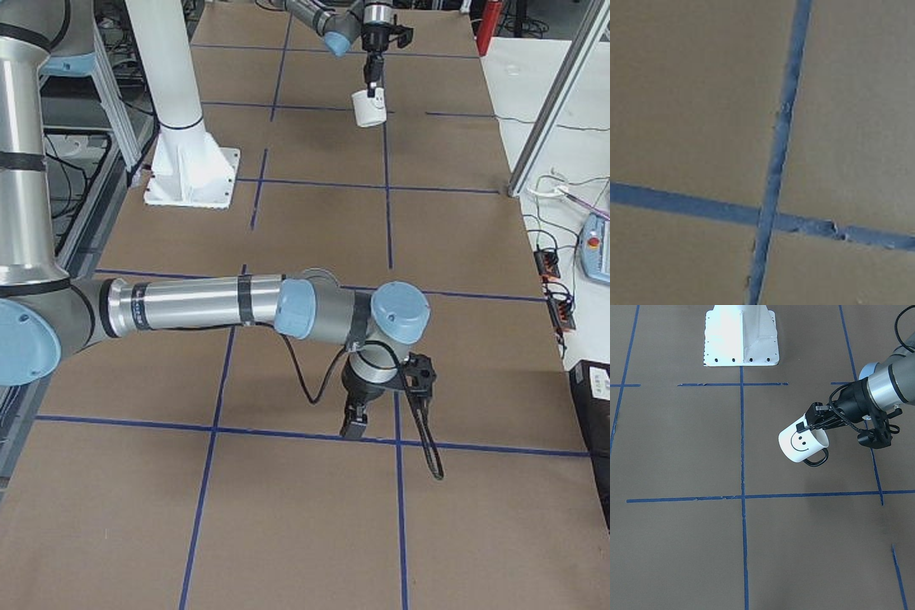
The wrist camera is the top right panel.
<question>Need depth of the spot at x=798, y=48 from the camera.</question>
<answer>around 403 mm</answer>
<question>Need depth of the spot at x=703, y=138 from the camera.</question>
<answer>around 373 mm</answer>
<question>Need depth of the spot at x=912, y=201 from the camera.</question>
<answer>around 460 mm</answer>
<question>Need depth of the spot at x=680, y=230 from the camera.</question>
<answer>around 368 mm</answer>
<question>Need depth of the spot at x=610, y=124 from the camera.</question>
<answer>around 346 mm</answer>
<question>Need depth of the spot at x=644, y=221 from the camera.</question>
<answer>around 357 mm</answer>
